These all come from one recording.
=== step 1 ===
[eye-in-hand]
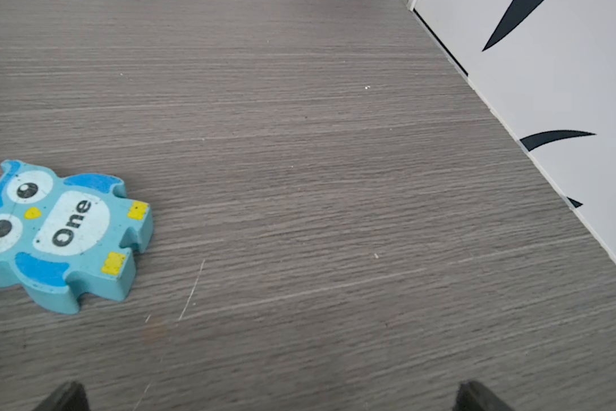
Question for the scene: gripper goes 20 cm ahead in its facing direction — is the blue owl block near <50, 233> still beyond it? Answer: Nope.
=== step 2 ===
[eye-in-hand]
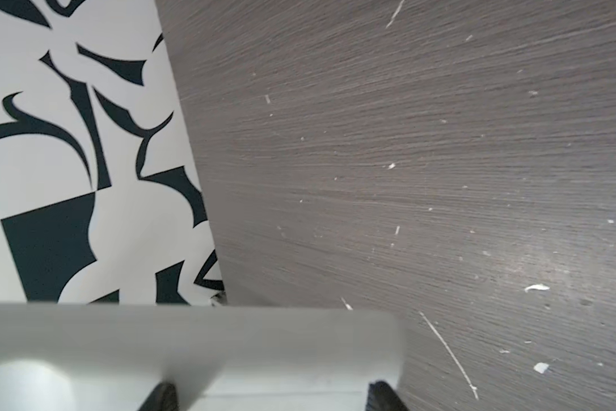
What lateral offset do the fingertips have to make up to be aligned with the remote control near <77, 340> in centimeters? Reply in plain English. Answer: Roughly 4.5 cm to the left for the remote control near <77, 340>.
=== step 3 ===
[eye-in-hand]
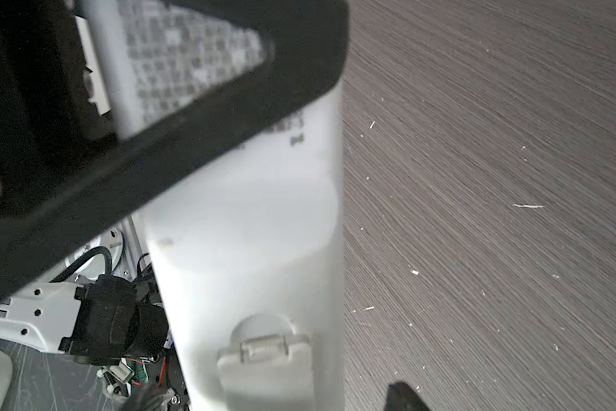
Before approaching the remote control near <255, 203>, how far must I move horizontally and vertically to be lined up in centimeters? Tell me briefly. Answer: About 0.3 cm to the left and 4.6 cm up.
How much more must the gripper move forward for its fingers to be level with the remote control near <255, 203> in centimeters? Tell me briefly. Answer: Roughly 1.2 cm ahead of the tips.
